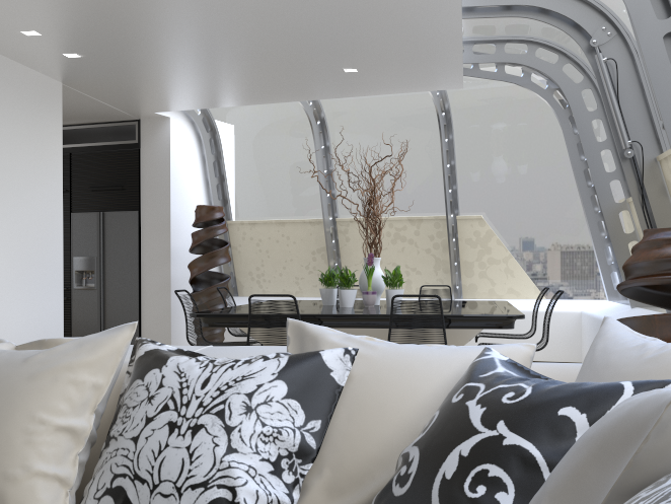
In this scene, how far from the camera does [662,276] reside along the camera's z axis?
3.02 m

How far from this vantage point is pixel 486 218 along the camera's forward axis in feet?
34.7

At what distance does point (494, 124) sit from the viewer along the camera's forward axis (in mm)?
10242

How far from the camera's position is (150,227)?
10.9 meters

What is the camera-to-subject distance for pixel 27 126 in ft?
26.7

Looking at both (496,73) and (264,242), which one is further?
(264,242)

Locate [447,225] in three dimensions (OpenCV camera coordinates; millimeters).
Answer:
(1304, -305, 10454)

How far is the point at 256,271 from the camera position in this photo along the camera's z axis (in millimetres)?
11835

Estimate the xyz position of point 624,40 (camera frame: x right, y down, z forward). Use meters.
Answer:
(2.16, -1.58, 6.74)

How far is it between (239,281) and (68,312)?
2.21 meters

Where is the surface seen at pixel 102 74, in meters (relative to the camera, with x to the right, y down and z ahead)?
(-2.16, -1.65, 8.45)

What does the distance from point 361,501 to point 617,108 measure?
217 inches

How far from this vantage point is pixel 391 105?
10.5 meters

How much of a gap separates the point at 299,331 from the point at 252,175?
31.2 ft

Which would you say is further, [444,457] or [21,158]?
[21,158]

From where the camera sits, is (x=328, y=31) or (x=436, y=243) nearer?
(x=328, y=31)

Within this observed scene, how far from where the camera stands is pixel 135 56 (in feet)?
25.4

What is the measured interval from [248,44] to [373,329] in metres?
2.51

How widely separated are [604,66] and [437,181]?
13.3 ft

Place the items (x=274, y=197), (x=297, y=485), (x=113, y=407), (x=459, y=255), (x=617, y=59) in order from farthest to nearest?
1. (x=274, y=197)
2. (x=459, y=255)
3. (x=617, y=59)
4. (x=113, y=407)
5. (x=297, y=485)

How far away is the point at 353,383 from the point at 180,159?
9.31m

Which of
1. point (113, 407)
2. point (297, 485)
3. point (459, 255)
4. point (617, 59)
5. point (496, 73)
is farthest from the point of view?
point (459, 255)

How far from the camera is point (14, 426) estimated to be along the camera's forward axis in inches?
74.9
